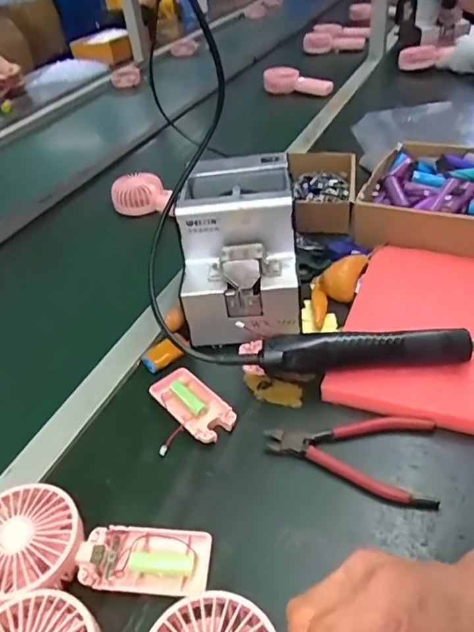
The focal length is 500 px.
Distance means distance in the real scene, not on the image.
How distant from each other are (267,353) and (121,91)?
1.193 meters

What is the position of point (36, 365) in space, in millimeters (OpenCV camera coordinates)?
(-313, 77, 784)

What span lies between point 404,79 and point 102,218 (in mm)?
830

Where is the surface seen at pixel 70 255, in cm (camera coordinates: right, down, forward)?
(-27.0, -9.7, 81.1)

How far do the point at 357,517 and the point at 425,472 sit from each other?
70 millimetres

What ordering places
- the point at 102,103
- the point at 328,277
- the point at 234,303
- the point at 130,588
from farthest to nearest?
the point at 102,103
the point at 328,277
the point at 234,303
the point at 130,588

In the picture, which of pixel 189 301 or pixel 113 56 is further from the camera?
pixel 113 56

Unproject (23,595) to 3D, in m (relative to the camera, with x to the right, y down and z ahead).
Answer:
(-0.144, 0.188, 0.338)

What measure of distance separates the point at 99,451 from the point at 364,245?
0.424m

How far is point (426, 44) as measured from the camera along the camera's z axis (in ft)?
3.555

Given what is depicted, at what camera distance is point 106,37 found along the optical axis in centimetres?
149.0

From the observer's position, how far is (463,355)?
0.475 meters

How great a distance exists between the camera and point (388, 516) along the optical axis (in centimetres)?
39.7

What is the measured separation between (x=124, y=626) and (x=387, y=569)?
202mm

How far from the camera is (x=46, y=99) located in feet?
4.574

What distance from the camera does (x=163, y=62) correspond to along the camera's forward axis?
160.7cm

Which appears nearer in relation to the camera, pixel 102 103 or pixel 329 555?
pixel 329 555

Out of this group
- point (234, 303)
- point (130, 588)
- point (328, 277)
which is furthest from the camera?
point (328, 277)

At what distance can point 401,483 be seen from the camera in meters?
0.418

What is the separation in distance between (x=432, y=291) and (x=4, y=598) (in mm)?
556

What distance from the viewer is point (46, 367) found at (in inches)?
31.05

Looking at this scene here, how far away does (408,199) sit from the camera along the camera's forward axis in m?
0.660

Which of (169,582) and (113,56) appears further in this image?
(113,56)
